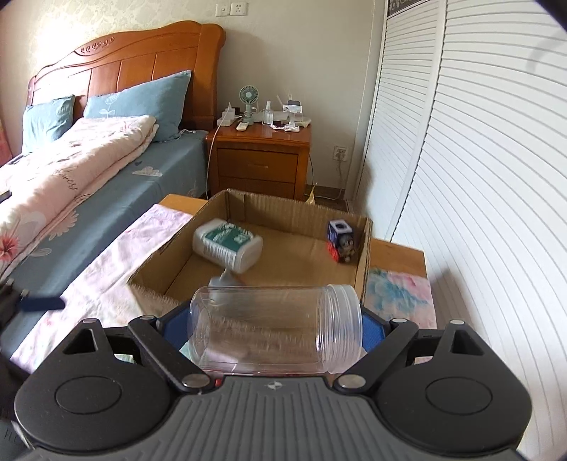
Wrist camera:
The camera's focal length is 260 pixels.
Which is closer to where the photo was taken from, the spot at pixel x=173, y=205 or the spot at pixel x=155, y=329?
the spot at pixel x=155, y=329

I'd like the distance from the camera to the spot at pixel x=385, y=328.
0.097 m

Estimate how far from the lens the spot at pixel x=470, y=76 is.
0.353 m

